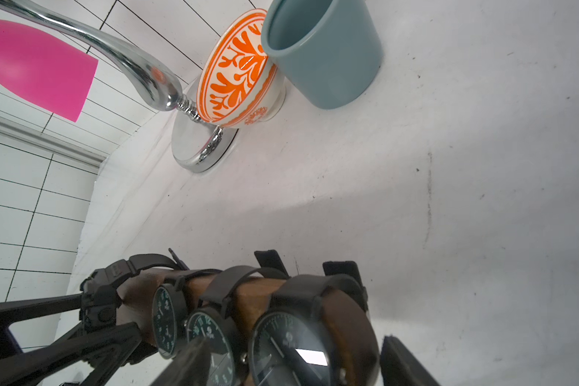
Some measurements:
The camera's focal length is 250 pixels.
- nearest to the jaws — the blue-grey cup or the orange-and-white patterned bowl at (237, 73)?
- Nearer: the blue-grey cup
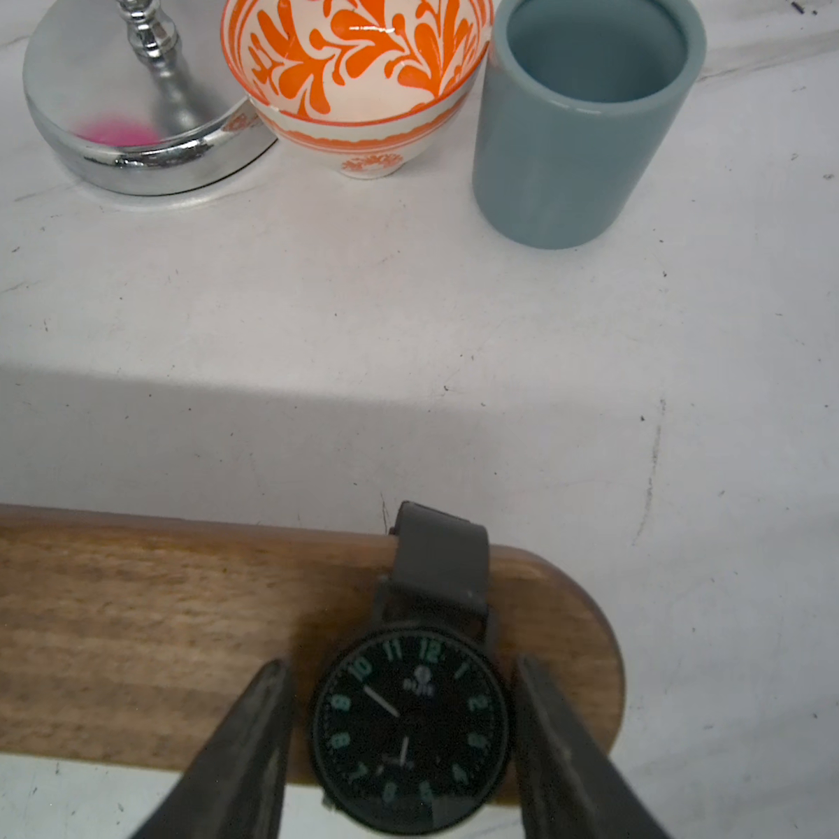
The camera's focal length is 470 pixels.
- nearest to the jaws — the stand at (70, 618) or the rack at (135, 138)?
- Nearer: the stand
